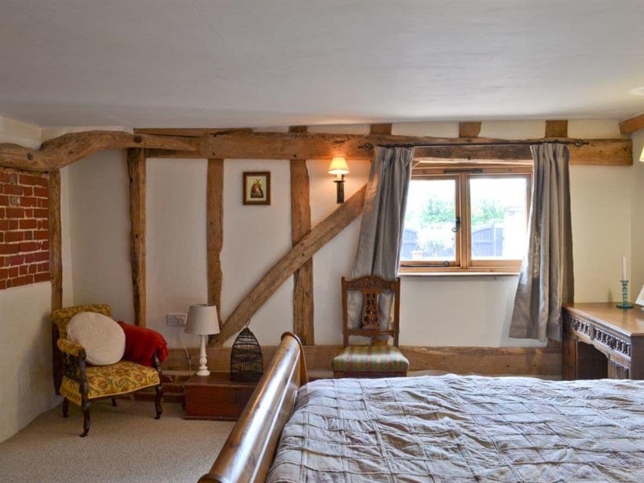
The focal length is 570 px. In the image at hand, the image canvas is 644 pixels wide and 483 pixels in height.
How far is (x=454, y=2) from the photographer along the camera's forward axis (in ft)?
6.35

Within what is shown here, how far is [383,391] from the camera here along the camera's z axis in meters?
2.32

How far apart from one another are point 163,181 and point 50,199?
2.76 ft

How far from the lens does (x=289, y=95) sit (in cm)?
337

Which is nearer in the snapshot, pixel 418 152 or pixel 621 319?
pixel 621 319

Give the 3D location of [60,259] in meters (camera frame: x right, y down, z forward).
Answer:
(-2.03, 0.14, 4.43)

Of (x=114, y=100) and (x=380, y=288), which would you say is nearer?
(x=114, y=100)

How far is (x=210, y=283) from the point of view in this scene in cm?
458

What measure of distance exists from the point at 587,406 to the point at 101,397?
303cm

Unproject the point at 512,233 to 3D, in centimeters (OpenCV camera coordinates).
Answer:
(155, -7, 463)

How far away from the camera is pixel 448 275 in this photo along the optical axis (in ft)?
14.8

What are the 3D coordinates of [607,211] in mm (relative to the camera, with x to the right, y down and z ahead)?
(2215, -233, 4428)

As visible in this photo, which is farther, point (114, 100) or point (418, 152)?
point (418, 152)

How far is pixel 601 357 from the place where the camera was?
13.6 feet

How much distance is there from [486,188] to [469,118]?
0.65 m

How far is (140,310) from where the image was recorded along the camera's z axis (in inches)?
179

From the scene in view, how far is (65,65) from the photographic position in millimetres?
2665

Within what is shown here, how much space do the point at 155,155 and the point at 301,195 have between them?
1.20m

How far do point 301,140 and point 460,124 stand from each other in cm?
124

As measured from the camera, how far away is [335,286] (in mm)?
4555

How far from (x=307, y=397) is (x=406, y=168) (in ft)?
8.22
